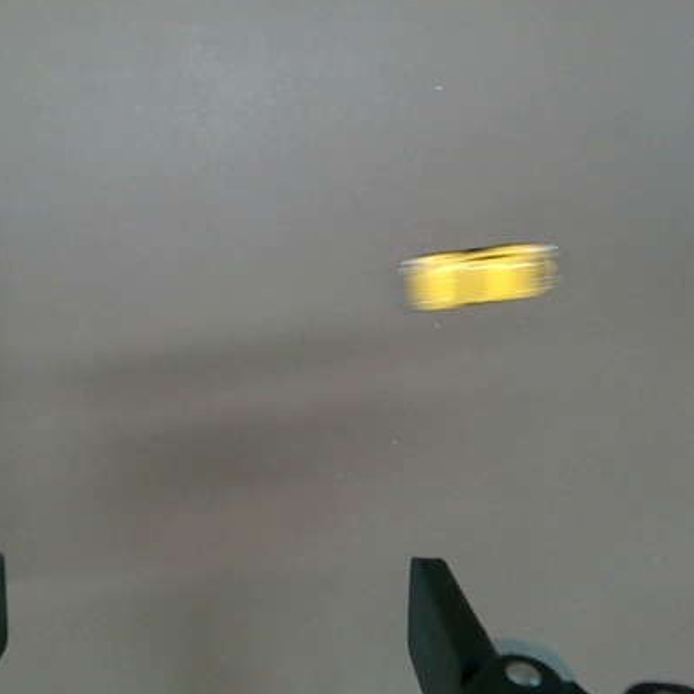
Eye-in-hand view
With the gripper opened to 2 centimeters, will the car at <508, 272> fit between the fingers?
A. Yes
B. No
B.

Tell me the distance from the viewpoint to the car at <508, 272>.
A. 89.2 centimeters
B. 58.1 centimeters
B.

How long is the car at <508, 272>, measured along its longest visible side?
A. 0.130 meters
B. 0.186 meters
A.

